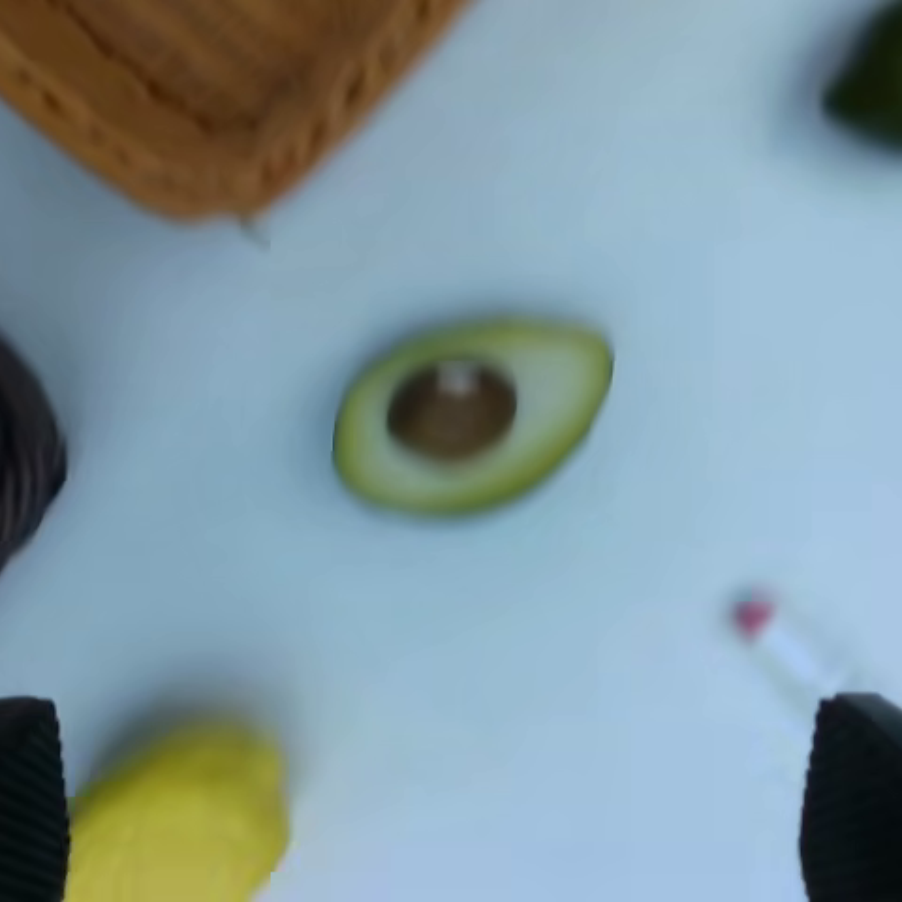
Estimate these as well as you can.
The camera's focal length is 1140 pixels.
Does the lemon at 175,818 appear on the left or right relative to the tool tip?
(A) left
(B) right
A
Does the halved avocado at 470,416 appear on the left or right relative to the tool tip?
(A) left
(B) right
B
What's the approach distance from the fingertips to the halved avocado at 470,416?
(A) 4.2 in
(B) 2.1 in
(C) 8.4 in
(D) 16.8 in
C
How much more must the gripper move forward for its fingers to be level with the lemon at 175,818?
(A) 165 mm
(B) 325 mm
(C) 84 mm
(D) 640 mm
A
